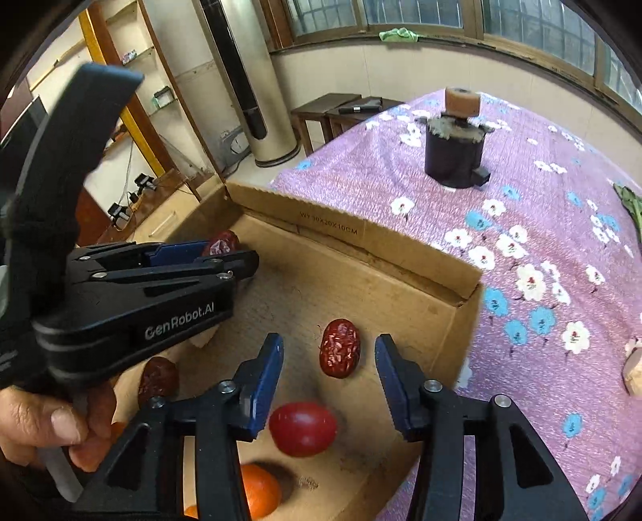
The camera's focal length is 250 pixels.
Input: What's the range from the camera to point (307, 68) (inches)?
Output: 48.0
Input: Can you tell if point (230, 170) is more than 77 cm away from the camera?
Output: Yes
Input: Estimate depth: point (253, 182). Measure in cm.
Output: 165.2
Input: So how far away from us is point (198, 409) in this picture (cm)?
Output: 6.7
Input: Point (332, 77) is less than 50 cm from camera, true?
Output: No
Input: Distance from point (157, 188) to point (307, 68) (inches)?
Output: 51.7
